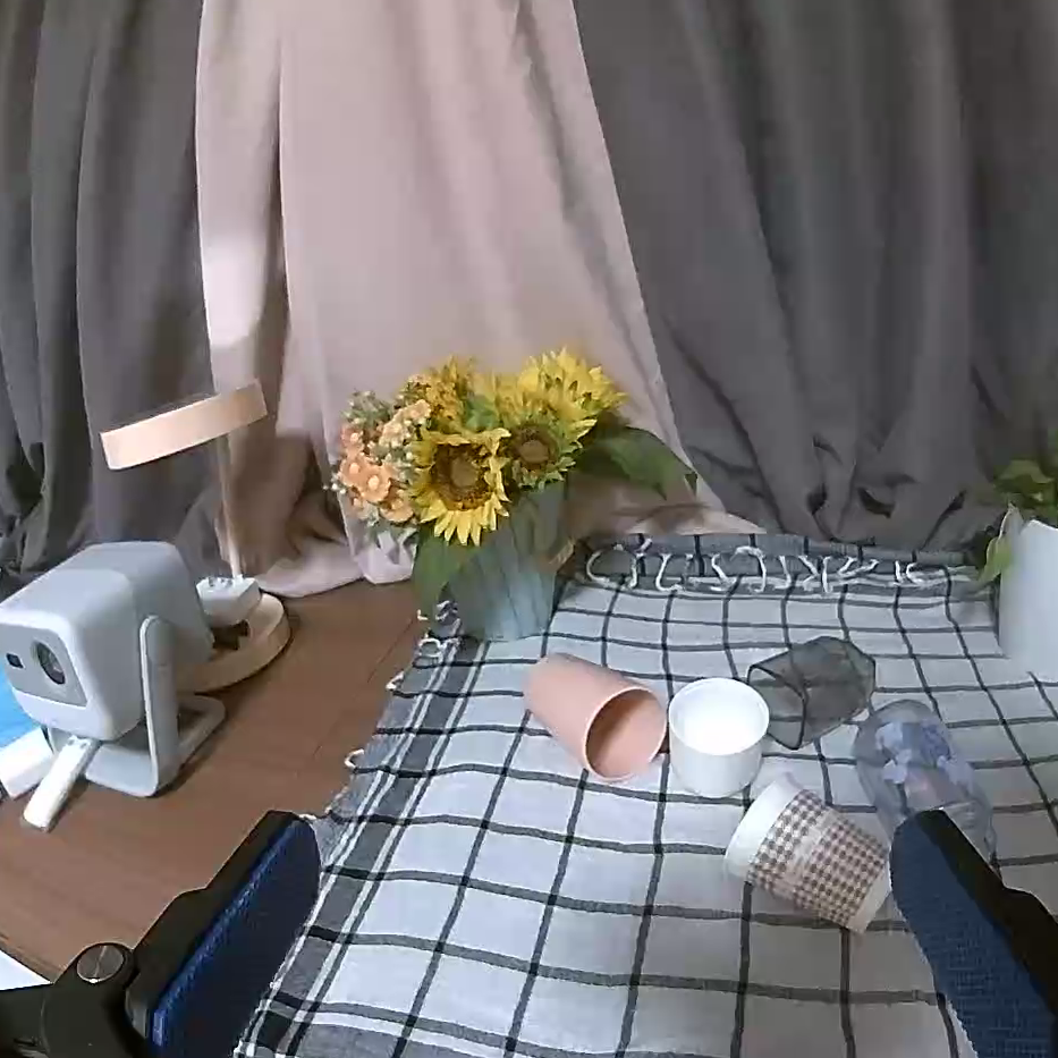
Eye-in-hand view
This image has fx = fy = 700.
Does the white cup at (x=716, y=716) surpass 0.1 m in width?
Options: No | Yes
No
Say how far the checked cloth at (x=533, y=987) is from the white cup at (x=716, y=716).
Options: 0.12 m | 0.07 m | 0.21 m | 0.38 m
0.21 m
I want to know how far the checked cloth at (x=533, y=987) is from the camera.
Options: 0.67 m | 0.35 m
0.35 m
How far back from the lens is the checked paper cup at (x=797, y=848)?
Options: 0.17 m | 0.08 m | 0.36 m
0.36 m
Estimate depth: the white cup at (x=716, y=716).
Options: 0.13 m | 0.07 m | 0.25 m | 0.46 m
0.46 m
